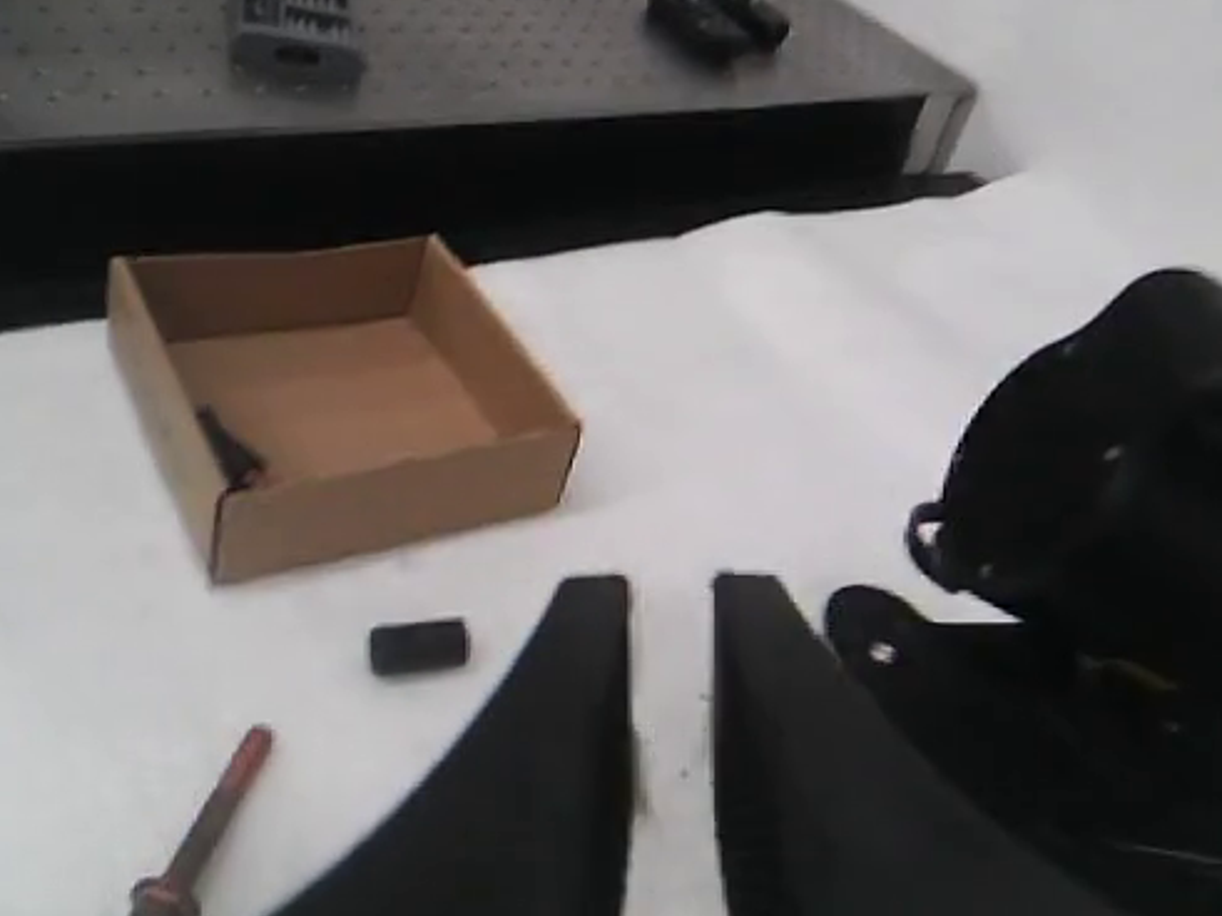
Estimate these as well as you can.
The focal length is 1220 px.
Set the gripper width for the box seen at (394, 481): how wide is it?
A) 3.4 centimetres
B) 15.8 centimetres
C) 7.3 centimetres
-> B
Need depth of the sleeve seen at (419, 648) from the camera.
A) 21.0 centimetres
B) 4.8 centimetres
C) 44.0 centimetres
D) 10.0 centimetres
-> C
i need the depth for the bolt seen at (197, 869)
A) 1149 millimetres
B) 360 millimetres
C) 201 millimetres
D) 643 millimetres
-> B
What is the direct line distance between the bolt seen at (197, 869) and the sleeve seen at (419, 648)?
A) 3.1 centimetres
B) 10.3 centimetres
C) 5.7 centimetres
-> B
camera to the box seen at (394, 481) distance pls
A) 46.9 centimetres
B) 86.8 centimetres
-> A
